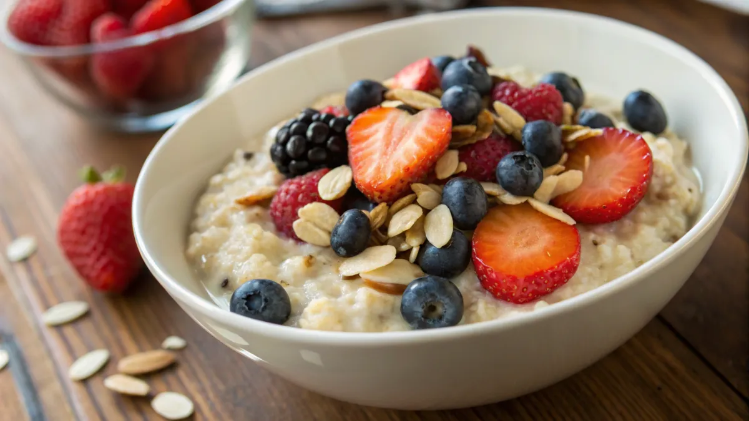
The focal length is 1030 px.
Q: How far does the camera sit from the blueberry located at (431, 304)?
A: 0.239m.
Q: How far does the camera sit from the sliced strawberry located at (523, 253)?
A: 0.251m.
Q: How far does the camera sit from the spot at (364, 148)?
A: 0.276m.
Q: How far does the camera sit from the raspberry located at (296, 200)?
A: 0.277m.
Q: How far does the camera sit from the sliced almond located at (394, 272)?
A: 0.254m.
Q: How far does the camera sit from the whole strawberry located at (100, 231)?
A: 0.316m.
